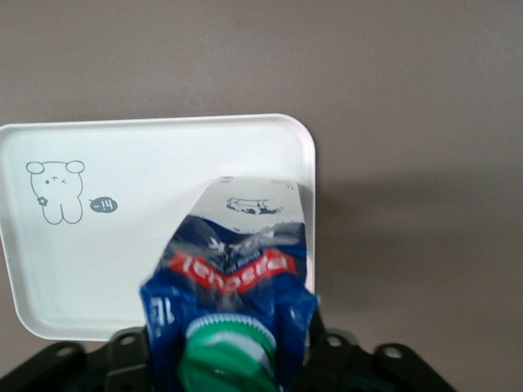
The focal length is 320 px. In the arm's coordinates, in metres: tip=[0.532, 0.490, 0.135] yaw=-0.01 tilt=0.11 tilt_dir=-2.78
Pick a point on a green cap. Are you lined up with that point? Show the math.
Green cap: pixel (225, 350)
Going straight down, the gripper lands at: (266, 237)
Offset right in the image ≈ 0.006 m (measured parallel to the ground, though from here the point appears left of the landing spot)
Offset up in the image ≈ 0.025 m (measured parallel to the ground, though from here the point appears below the landing spot)
Image right, in the arm's axes = (cos(yaw), sin(yaw)) = (cos(-0.01), sin(-0.01)) = (1.000, -0.010)
Image up, in the arm's axes = (-sin(yaw), cos(yaw)) = (0.010, 1.000)
Move = offset right · image right + offset up · image up = 0.006 · (1.000, -0.010) + 0.025 · (0.010, 1.000) = (0.006, 0.025) m
Goal = tip + move = (0.532, 0.490) + (0.006, 0.025) = (0.538, 0.515) m
Distance to move = √(0.006² + 0.025²) = 0.026 m
Lined up (within 0.02 m)? 0.026 ≥ 0.02, so no
